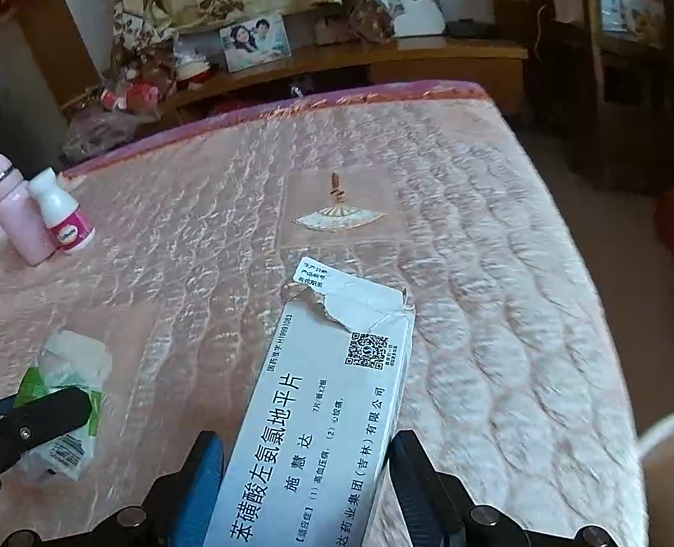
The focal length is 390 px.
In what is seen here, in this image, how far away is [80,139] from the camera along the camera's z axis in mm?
1284

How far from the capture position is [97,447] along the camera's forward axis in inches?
7.51

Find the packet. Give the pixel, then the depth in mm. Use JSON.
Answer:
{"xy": [68, 374], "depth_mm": 147}

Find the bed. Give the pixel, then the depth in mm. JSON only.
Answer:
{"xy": [455, 273], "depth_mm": 247}

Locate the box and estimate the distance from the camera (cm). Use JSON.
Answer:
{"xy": [322, 450], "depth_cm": 9.8}

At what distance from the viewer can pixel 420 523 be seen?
77mm

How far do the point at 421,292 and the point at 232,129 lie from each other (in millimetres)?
472

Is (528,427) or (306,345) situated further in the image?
(528,427)

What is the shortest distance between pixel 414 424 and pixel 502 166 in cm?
27.7

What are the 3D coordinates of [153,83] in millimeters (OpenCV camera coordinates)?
(-679, -776, 1281)

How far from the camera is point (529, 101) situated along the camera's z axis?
4.415ft

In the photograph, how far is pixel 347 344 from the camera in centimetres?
12.1

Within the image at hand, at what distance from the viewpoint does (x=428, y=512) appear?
0.073 m

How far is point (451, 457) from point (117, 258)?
35.5cm

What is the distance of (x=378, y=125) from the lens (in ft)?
1.540

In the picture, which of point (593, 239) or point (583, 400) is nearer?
point (583, 400)

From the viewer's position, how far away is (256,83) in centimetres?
133.0

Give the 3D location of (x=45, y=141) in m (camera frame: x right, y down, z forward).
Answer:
(-1.616, -0.854, 1.709)

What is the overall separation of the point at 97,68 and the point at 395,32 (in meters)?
1.348

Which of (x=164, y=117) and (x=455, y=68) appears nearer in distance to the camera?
(x=455, y=68)
